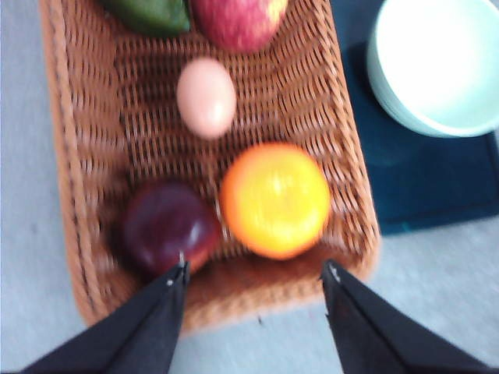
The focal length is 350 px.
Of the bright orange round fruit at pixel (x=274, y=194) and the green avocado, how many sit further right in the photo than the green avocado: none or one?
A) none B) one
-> B
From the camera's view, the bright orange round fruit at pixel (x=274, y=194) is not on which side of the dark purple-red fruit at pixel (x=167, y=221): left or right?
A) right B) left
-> B
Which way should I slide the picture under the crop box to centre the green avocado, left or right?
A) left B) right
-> B
